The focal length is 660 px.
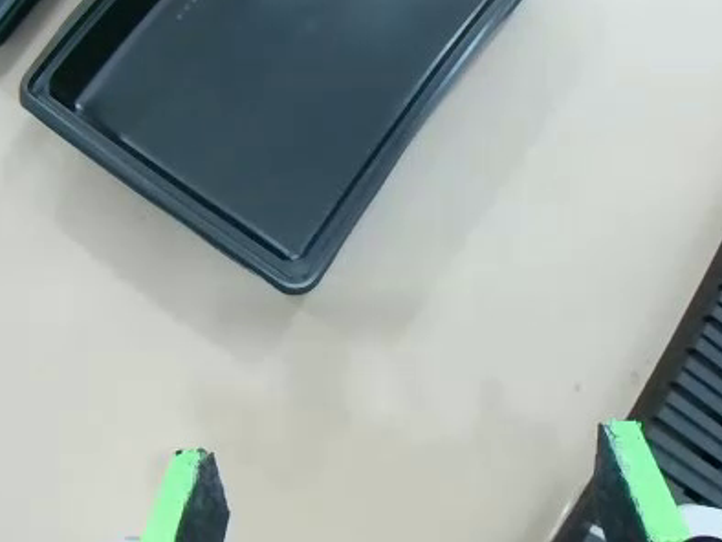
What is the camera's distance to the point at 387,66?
0.26m

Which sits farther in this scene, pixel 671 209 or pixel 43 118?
pixel 671 209

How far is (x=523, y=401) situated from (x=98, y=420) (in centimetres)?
16.4

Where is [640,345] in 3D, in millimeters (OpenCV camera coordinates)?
(115, 31, 255)

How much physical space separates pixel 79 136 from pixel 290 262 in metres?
0.09

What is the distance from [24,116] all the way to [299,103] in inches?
4.62

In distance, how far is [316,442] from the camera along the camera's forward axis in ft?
0.79

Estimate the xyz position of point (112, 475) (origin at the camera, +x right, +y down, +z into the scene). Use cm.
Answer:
(-9.6, 7.7, 23.4)

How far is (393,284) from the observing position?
0.25m

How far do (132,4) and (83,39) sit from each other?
1.06 inches

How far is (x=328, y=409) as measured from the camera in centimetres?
24.4

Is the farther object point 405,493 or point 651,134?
point 651,134

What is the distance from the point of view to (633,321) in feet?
0.84

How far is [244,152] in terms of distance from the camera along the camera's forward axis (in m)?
0.25

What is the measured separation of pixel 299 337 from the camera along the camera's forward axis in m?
0.25

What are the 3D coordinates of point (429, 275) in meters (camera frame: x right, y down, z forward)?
(0.026, 0.002, 0.253)

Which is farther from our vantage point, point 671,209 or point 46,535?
point 671,209

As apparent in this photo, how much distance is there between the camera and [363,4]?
26.4 cm

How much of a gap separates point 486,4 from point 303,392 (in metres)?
0.18

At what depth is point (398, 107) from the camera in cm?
25.9

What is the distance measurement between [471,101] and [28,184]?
0.18 meters
